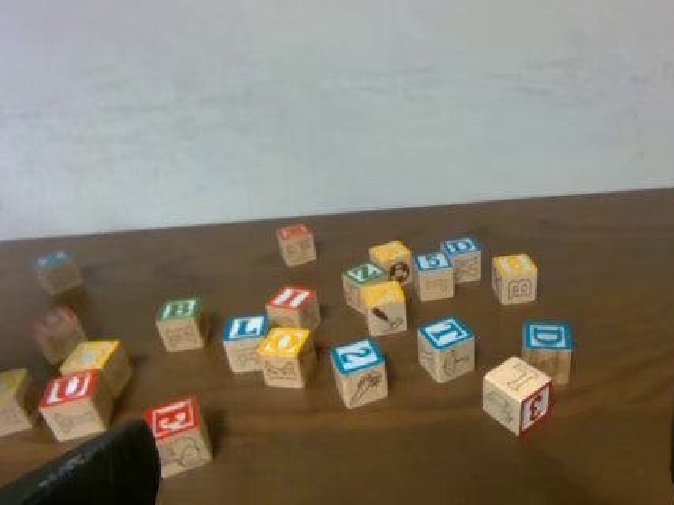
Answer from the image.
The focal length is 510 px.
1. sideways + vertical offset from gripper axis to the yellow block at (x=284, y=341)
Left: 3.5 in / down: 4.4 in.
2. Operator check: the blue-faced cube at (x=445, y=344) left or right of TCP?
Right.
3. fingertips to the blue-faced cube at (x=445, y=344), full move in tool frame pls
Right: 0.8 in / down: 4.3 in / forward: 8.7 in.
